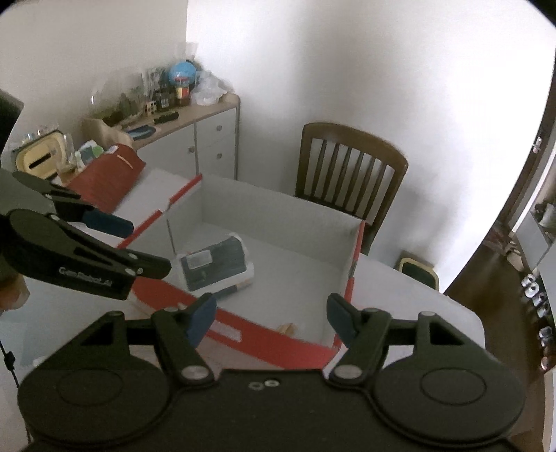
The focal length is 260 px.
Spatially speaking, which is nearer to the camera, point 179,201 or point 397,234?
point 179,201

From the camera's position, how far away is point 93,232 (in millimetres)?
440

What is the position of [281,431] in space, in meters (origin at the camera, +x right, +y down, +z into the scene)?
(0.002, 0.037, 0.039)

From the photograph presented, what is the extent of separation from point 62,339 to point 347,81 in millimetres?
1123

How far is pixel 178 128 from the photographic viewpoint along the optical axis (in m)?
0.822

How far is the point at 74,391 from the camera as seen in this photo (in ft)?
0.126

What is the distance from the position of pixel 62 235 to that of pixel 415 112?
3.453ft

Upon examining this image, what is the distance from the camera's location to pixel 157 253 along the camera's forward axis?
1.203ft

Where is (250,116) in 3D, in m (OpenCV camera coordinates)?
(-0.102, -0.565, 1.119)

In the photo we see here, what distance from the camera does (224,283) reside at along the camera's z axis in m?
0.358

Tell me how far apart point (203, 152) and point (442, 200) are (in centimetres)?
103.7

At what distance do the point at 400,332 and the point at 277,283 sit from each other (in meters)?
0.320

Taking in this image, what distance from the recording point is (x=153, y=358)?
0.286 meters

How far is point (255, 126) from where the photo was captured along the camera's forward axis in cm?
113.8

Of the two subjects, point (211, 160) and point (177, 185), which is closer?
point (177, 185)

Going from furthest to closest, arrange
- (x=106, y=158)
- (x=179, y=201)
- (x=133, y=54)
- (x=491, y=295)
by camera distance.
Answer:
(x=491, y=295)
(x=133, y=54)
(x=106, y=158)
(x=179, y=201)

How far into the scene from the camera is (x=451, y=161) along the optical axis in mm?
815

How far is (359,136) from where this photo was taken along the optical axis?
928 mm

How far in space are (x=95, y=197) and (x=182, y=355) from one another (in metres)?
0.563

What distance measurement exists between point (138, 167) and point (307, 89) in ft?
2.415

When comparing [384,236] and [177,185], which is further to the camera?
[384,236]

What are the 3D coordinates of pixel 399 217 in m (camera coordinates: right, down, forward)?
(0.581, -0.090, 1.078)

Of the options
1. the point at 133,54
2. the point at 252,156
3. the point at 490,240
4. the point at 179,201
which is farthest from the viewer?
the point at 490,240
